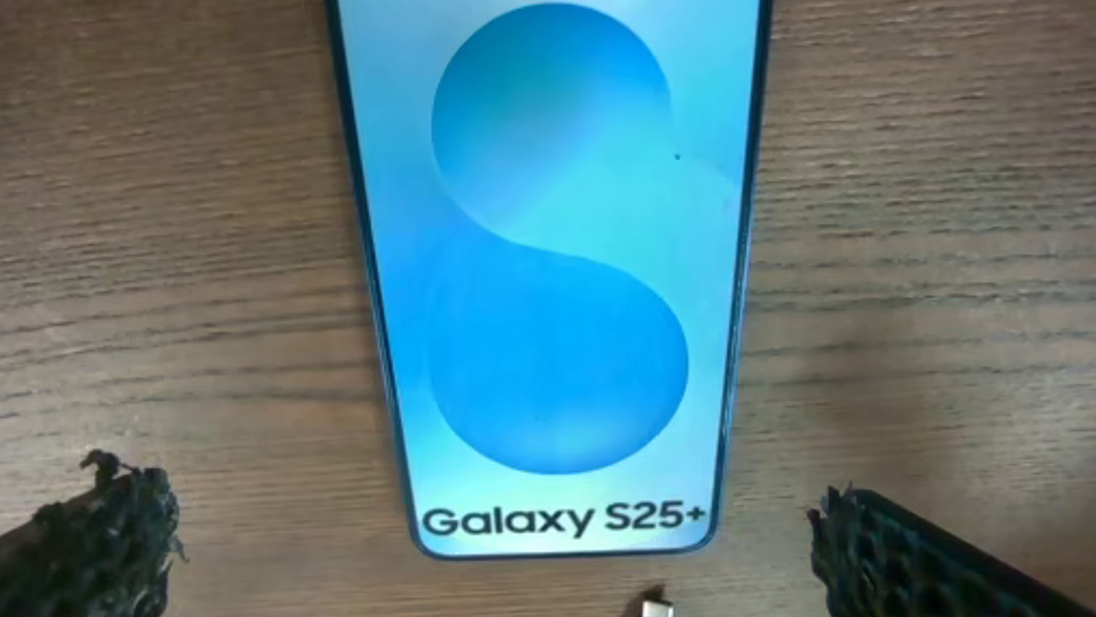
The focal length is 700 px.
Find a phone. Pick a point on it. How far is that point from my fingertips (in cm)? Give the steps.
Where the fingertips would meet: at (503, 521), depth ~ 9.5 cm
Phone: at (549, 9), depth ~ 11.9 cm
Ahead = object depth - fingertip depth = 11.9 - 9.5 = 2.4 cm
Right of the fingertips ~ 0.8 cm
Down from the fingertips ~ -7.9 cm
Straight-line distance = sqrt(ahead**2 + right**2 + down**2) = sqrt(2.4**2 + 0.8**2 + (-7.9)**2) = 8.3 cm
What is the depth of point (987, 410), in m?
0.17
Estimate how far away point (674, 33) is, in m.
0.12
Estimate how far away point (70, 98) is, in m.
0.13
